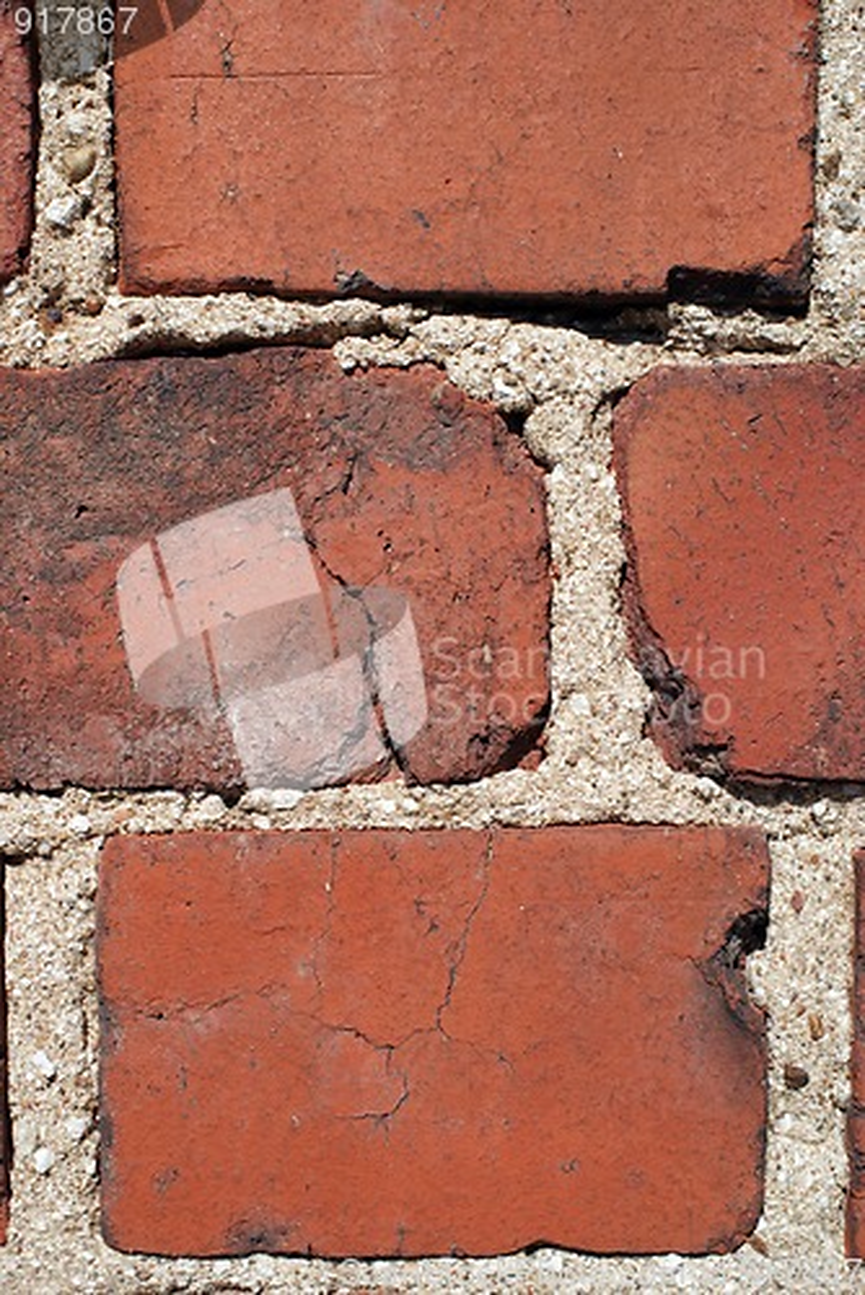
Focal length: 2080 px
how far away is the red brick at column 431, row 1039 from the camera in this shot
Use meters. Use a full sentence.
The distance from the camera to the red brick at column 431, row 1039 is 0.331 metres.
